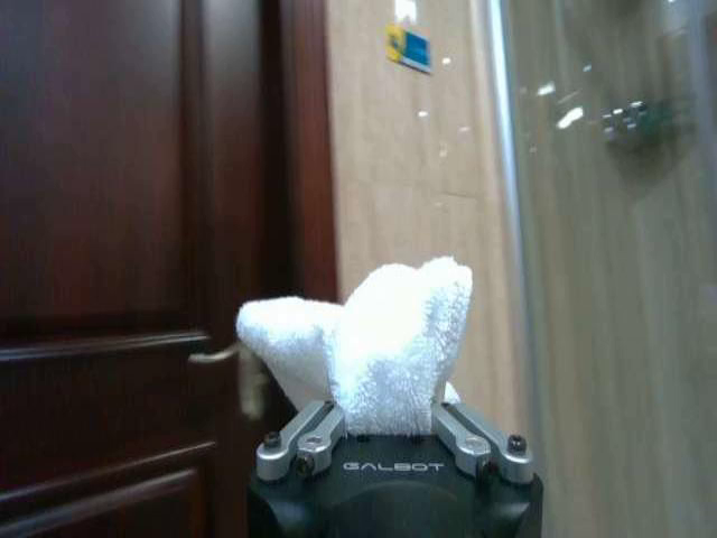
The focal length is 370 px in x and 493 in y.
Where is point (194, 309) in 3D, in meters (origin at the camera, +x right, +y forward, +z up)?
(-0.279, 0.603, -0.047)

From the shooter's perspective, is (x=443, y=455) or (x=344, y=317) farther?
(x=344, y=317)

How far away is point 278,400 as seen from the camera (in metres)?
0.654

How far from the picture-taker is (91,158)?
21.33 inches

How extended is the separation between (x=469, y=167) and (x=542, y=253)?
241 millimetres

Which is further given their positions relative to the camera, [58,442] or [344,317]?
[58,442]

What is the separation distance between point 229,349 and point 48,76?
39.5cm

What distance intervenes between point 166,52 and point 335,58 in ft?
0.965

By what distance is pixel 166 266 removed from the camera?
58.5 cm

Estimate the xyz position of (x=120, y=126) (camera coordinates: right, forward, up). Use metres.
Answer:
(-0.379, 0.566, 0.171)

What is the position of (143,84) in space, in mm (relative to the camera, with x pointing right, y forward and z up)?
(-357, 591, 229)

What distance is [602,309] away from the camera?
857 millimetres

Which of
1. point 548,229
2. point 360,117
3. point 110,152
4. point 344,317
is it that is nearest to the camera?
point 344,317

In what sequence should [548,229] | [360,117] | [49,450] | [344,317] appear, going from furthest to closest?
1. [548,229]
2. [360,117]
3. [49,450]
4. [344,317]

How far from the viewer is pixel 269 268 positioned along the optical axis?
673mm

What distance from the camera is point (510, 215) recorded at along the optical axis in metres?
0.919

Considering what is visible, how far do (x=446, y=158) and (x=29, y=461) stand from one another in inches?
32.19

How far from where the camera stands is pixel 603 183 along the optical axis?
36.08 inches

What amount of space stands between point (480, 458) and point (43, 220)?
62.3cm

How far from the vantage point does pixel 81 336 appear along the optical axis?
51.6cm

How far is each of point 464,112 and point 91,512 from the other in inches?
35.97

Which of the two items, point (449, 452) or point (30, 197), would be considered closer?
point (449, 452)

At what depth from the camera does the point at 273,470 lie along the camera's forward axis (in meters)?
0.131
